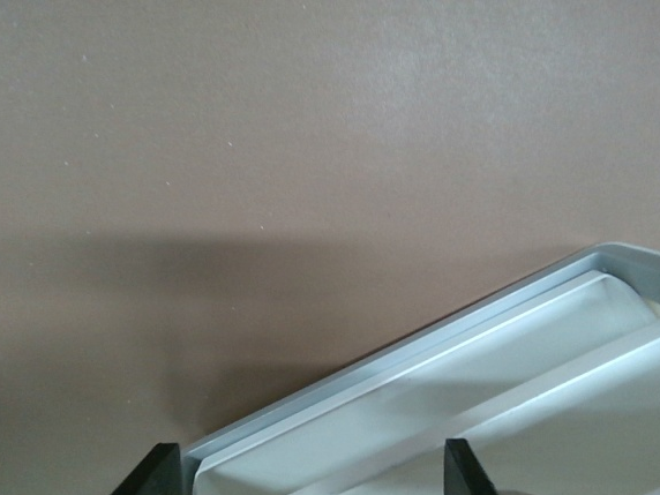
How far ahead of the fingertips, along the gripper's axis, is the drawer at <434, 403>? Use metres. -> 0.065m
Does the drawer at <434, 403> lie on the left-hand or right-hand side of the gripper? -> Right
